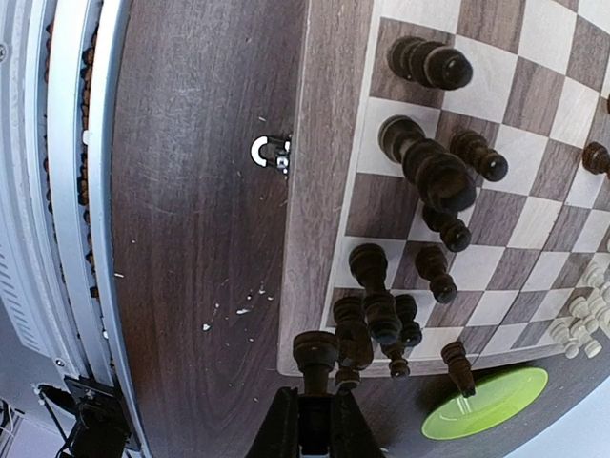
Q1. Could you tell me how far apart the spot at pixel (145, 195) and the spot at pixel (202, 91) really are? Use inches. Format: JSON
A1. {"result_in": 2.5}

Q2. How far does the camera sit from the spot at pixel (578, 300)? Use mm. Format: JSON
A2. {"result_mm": 178}

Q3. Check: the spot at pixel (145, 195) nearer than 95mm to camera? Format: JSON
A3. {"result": false}

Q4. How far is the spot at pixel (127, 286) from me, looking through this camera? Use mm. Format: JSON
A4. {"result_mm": 189}

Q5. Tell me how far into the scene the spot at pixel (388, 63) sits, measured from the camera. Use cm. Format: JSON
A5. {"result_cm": 10.5}

